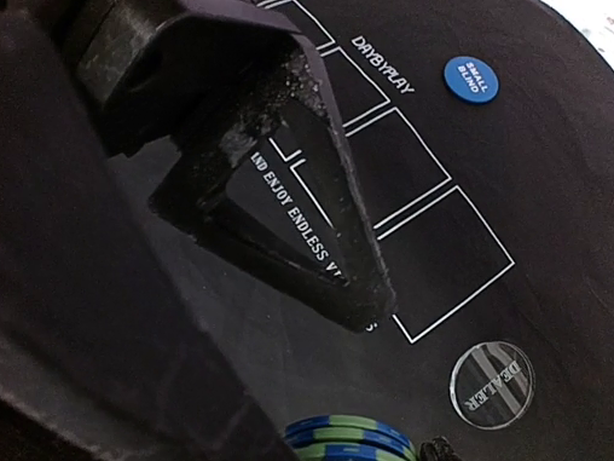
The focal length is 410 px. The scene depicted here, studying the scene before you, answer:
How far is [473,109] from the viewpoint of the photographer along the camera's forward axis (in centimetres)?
30.1

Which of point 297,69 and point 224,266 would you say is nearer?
point 297,69

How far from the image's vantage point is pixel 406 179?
0.284 meters

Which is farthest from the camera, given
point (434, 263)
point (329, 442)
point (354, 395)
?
point (434, 263)

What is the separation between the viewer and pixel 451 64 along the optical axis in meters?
0.313

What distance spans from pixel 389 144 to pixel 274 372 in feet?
0.582

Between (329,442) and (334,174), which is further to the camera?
(334,174)

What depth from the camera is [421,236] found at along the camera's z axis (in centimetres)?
27.2

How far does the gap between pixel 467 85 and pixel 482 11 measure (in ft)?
0.345

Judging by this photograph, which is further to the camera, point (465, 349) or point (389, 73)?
point (389, 73)

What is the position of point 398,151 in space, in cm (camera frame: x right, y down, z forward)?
(6.6, -5.7, 29.1)

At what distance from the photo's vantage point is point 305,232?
0.898 ft

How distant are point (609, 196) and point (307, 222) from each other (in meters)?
0.250

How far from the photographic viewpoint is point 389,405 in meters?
0.240

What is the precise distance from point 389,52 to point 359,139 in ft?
0.300

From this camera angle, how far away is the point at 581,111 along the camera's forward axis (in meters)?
0.301

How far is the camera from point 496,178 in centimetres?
28.3

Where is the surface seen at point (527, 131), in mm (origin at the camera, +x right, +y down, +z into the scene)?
(177, -82, 295)

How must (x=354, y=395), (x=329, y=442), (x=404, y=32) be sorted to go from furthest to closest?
(x=404, y=32) > (x=354, y=395) > (x=329, y=442)

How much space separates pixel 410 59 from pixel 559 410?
296 mm

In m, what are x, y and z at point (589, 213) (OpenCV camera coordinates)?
(0.222, -0.016, 0.273)

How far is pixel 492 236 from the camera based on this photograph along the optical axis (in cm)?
27.0

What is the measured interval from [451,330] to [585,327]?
0.359 feet
